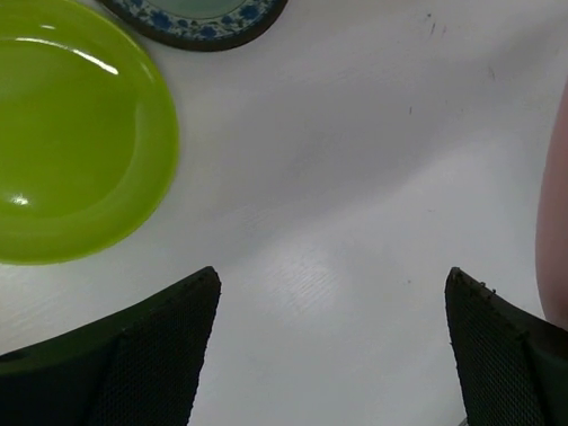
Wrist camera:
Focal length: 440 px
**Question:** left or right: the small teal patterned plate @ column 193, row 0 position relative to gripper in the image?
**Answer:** left

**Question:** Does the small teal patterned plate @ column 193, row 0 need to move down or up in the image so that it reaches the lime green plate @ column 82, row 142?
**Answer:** down

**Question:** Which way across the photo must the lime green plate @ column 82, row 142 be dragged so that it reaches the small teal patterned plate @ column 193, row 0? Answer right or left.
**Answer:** right

